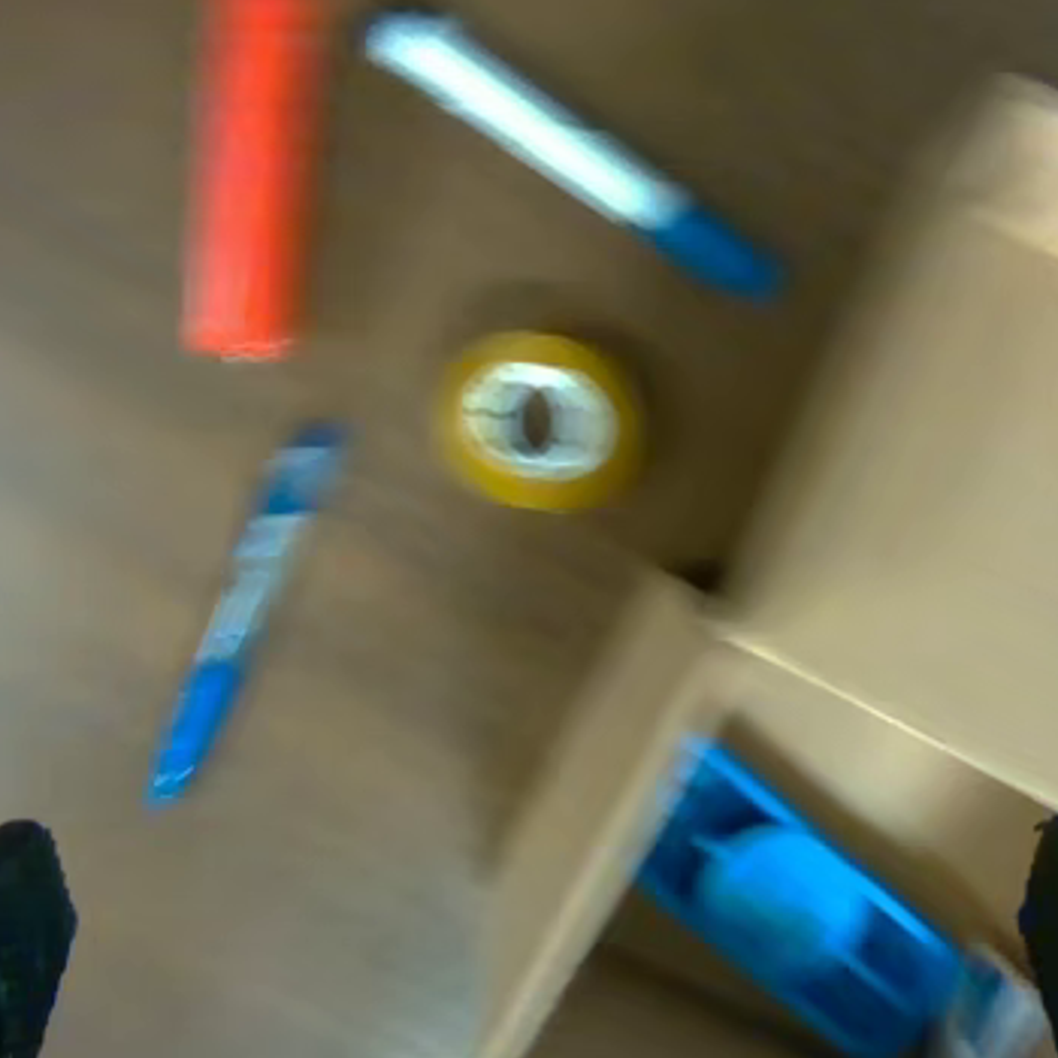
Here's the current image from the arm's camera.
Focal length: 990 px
the yellow tape roll at (536, 403) width across: 64 millimeters
depth to the blue cap at (702, 246): 309 millimeters
